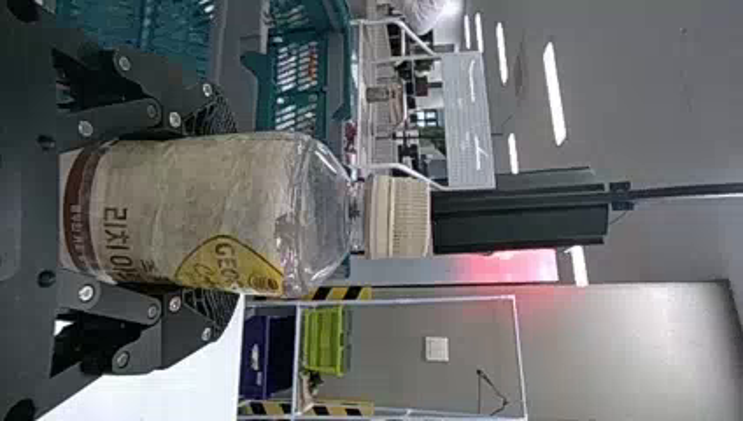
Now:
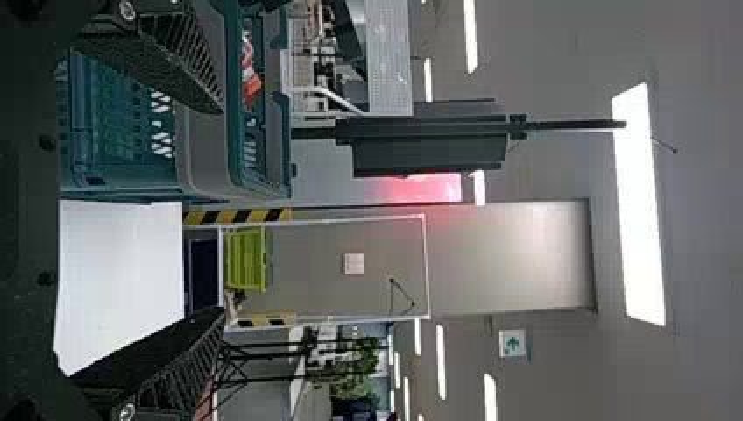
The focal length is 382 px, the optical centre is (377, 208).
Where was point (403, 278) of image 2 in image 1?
[493, 369]
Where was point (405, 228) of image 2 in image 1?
[493, 311]
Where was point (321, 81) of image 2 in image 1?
[406, 161]
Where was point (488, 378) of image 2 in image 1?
out of view
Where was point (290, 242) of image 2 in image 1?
[368, 323]
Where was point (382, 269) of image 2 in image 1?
[468, 357]
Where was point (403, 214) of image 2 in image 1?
[491, 295]
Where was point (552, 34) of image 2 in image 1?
[651, 96]
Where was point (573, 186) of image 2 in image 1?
[701, 264]
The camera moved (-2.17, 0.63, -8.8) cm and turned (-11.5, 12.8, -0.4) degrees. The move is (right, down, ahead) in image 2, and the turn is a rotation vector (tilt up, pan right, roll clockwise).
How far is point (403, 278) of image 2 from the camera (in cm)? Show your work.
In image 1: (493, 369)
Lens distortion: small
With the camera's turn undone = (493, 369) rotated by (11.5, -12.8, 0.4) degrees = (399, 281)
Parallax in x = 399 − 403 = -4 px, too small to triangulate
Estimated depth ≈ 236.8 cm
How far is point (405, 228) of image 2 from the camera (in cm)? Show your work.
In image 1: (493, 311)
Lens distortion: small
With the camera's turn undone = (493, 311) rotated by (11.5, -12.8, 0.4) degrees = (401, 230)
Parallax in x = 401 − 405 = -4 px, too small to triangulate
Estimated depth ≈ 239.9 cm
